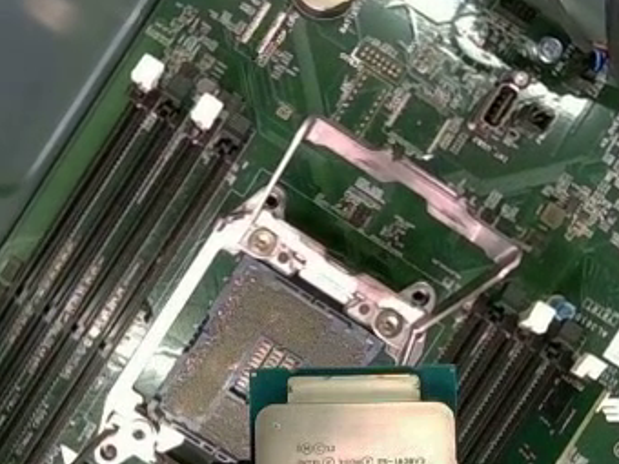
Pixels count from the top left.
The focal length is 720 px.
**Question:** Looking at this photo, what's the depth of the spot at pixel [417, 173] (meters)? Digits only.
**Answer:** 0.226

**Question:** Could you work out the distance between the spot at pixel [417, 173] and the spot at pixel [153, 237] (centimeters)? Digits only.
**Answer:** 8.5

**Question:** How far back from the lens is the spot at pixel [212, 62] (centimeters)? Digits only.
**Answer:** 22.3

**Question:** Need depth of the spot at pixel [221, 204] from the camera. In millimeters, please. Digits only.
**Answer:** 224

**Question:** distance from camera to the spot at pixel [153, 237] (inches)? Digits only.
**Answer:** 8.8

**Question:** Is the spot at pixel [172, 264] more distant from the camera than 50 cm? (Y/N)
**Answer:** N

